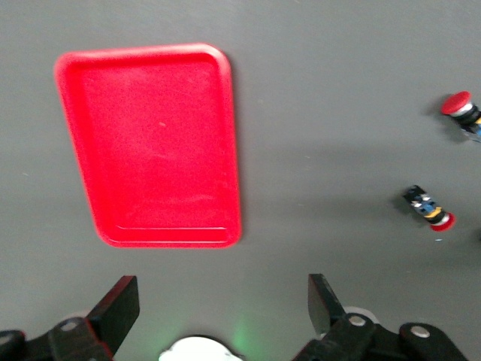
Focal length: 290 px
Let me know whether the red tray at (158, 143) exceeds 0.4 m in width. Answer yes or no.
no
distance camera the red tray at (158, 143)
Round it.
0.49 m
